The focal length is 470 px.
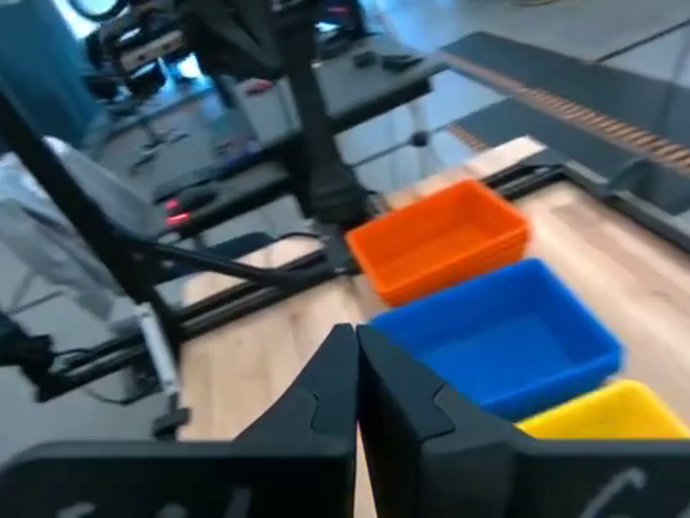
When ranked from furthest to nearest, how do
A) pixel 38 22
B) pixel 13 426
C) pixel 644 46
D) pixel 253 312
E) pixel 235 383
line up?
1. pixel 38 22
2. pixel 644 46
3. pixel 13 426
4. pixel 253 312
5. pixel 235 383

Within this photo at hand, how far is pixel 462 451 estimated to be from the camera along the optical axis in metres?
0.051

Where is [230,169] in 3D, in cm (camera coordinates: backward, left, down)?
(-113.2, 28.2, -22.1)

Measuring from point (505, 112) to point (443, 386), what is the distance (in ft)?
10.020

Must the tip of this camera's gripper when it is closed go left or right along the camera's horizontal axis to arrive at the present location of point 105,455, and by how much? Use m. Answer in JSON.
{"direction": "left", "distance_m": 0.022}

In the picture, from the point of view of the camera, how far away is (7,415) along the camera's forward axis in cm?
223.6

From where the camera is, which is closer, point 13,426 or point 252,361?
point 252,361

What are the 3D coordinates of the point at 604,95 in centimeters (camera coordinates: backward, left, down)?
(-263.0, -142.0, -89.6)

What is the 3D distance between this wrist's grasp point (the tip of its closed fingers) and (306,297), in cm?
69.6

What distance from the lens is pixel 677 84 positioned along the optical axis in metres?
2.483

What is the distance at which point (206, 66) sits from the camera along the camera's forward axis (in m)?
0.367

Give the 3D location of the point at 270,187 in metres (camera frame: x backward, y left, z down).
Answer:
(-1.054, 0.170, -0.162)

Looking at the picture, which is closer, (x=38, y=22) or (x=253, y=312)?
(x=253, y=312)

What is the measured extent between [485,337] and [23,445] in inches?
94.33

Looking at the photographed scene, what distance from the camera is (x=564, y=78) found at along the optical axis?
2.947 metres

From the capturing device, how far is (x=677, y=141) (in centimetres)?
213.5

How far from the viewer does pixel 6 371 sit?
8.321 ft

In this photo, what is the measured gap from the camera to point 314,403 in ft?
0.219

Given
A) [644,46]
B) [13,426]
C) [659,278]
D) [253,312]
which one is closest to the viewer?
[659,278]

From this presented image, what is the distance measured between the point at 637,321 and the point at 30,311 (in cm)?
345.0

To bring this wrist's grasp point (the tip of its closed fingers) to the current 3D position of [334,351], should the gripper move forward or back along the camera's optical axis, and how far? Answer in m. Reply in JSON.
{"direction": "back", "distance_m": 0.021}

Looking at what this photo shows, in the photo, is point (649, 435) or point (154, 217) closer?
point (649, 435)

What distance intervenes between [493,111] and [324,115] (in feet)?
8.224

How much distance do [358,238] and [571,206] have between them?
42.9cm

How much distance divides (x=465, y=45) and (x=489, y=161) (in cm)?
347.6

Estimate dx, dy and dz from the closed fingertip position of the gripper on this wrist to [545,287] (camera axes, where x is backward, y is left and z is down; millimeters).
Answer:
(-277, -158, 3)

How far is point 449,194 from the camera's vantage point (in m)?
0.520
